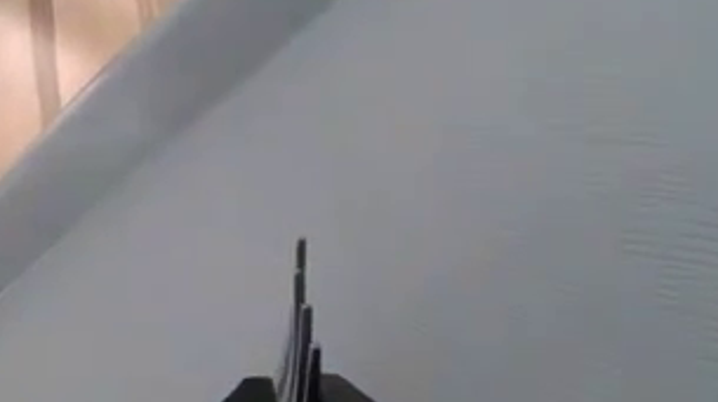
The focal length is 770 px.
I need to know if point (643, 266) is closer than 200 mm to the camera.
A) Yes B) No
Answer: A
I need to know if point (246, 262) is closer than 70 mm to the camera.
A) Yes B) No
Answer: B
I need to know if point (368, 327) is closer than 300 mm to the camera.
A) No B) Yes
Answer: B
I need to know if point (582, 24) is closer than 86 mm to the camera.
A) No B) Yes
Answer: A
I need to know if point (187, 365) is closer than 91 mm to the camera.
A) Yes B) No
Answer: B
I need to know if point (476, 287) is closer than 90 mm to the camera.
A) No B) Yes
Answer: A
